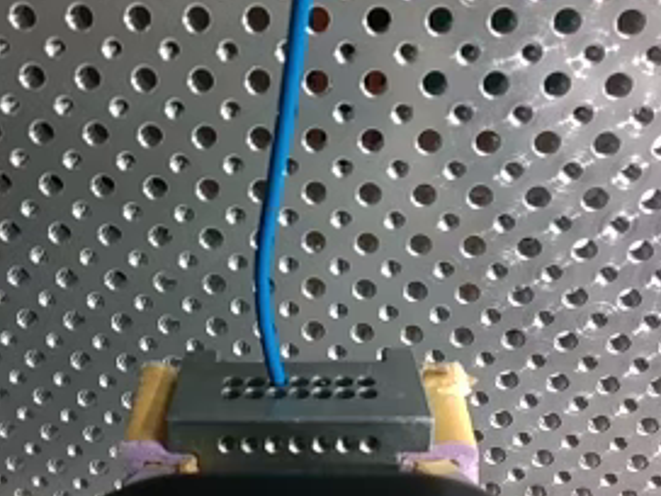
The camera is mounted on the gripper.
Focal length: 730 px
Please report the distance between the lens and point (438, 91).
Answer: It's about 25.8 centimetres away.
From the camera, how far is the perforated metal tabletop seen at (562, 217)?
Answer: Roughly 27.8 centimetres from the viewpoint.
How much distance separates the camera from point (521, 239)?
Answer: The depth is 28.2 centimetres.
What distance is point (309, 278) from the camera at?
Answer: Around 29.1 centimetres.
What's the range from the camera to point (569, 453)?
Answer: It's about 31.9 centimetres away.
If you stretched a string from point (312, 322) straight to the perforated metal tabletop seen at (562, 217), how long would it be?
Answer: That's roughly 10.4 centimetres.
Measure how far point (309, 278) and point (569, 453) are from each other.
Answer: About 13.8 centimetres.
